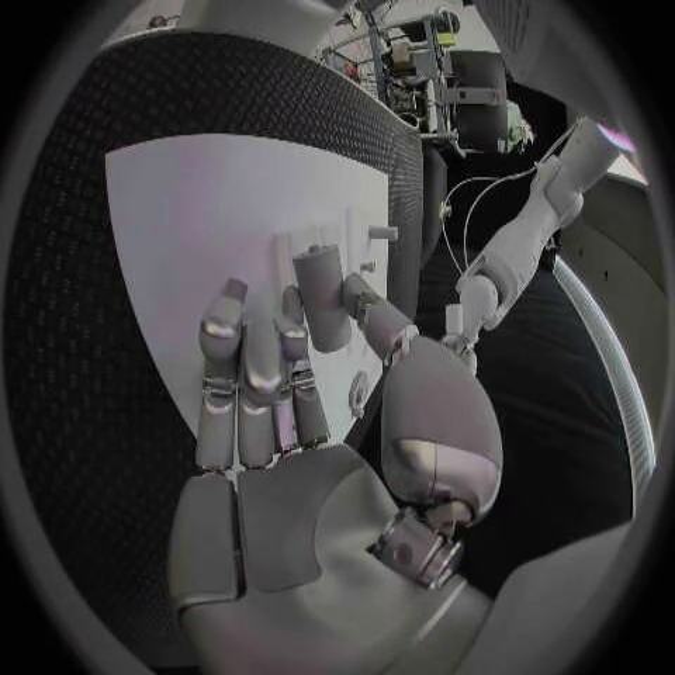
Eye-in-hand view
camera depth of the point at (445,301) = 128.0cm
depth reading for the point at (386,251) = 33.9cm
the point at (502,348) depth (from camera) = 94.1cm
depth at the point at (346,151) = 19.5cm
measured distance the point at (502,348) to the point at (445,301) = 50.5cm
